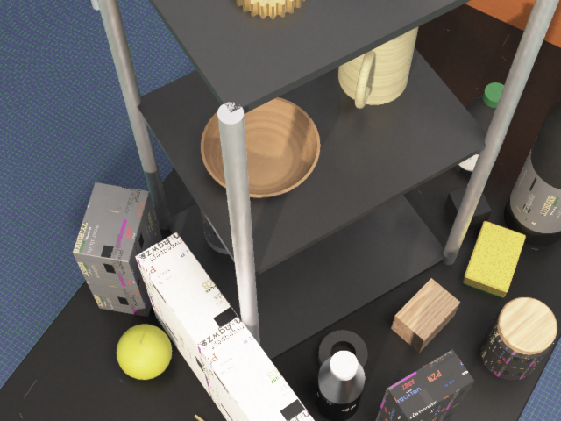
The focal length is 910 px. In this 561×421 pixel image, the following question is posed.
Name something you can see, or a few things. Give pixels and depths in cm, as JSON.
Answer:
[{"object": "box", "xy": [117, 246], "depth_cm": 104.4}, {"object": "jar", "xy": [518, 338], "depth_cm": 105.9}]

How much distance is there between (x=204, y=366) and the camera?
1.017m

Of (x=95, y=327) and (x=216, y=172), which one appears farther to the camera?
(x=95, y=327)

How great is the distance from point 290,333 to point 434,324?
0.599ft

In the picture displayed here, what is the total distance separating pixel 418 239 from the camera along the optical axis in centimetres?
123.0

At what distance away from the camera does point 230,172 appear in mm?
693

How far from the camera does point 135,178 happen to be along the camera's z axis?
2.059 meters

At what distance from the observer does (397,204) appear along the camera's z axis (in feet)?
4.117

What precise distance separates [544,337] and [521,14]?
549 mm

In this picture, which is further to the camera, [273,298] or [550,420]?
[550,420]

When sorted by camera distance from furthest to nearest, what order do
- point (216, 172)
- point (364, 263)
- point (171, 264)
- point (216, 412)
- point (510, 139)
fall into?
point (510, 139) > point (364, 263) > point (216, 412) > point (171, 264) > point (216, 172)

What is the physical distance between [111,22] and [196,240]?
433 millimetres

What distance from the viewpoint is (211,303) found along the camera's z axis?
39.09 inches

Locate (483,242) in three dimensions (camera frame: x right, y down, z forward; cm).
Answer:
(26.8, 4.2, 120.7)

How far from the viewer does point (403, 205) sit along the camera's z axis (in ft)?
4.115

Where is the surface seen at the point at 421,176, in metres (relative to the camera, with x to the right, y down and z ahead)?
(0.146, -0.035, 0.944)

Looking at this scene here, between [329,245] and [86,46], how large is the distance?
1.224 metres

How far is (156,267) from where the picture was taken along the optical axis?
3.322ft
